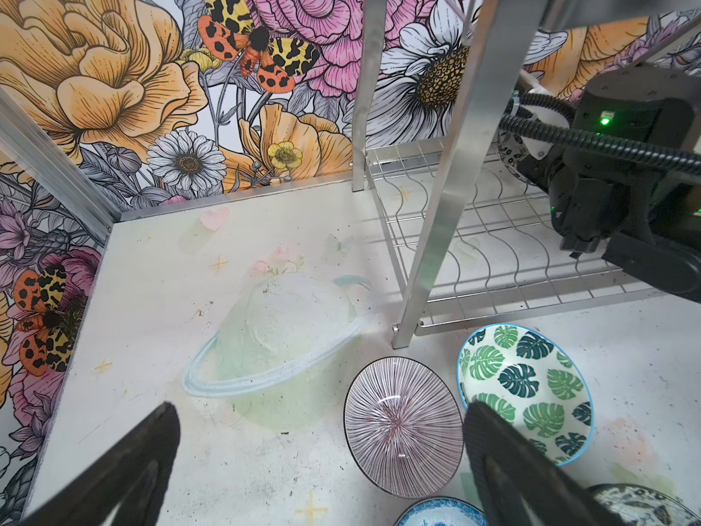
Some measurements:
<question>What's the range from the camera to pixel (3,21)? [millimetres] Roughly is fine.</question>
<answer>293</answer>
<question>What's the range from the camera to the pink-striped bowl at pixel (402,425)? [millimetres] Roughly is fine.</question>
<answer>334</answer>
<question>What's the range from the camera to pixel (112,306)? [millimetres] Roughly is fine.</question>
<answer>419</answer>
